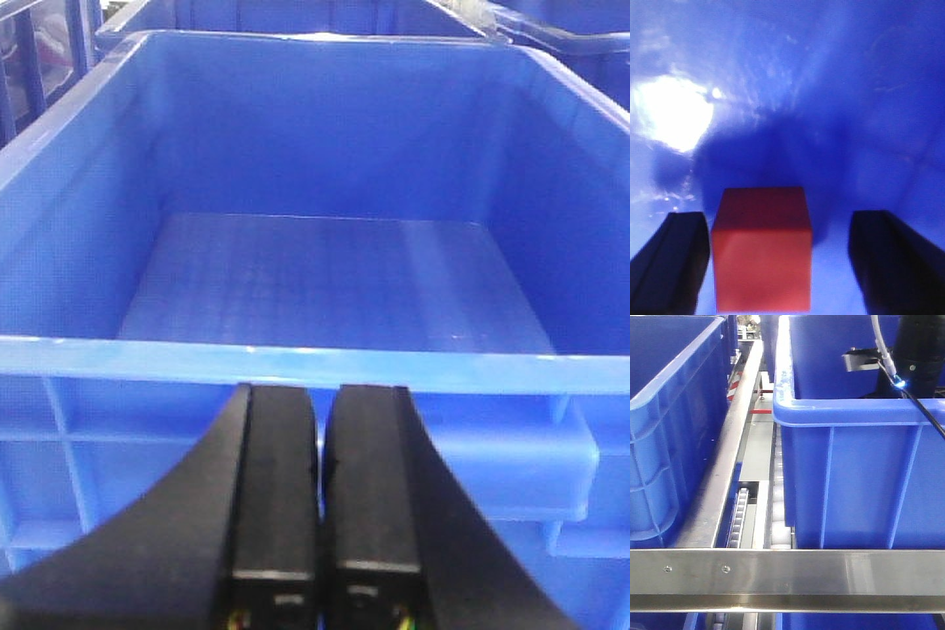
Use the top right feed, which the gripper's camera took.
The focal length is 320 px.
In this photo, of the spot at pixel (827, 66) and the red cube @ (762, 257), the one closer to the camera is the red cube @ (762, 257).
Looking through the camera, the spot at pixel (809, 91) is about 0.14m away.
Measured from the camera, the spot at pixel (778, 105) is 0.14m away.
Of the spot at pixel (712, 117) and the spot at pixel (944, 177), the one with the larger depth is the spot at pixel (944, 177).
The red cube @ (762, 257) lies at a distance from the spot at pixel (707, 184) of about 0.05m.
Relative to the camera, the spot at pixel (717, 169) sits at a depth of 0.15m.
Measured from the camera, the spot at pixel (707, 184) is 0.15m away.
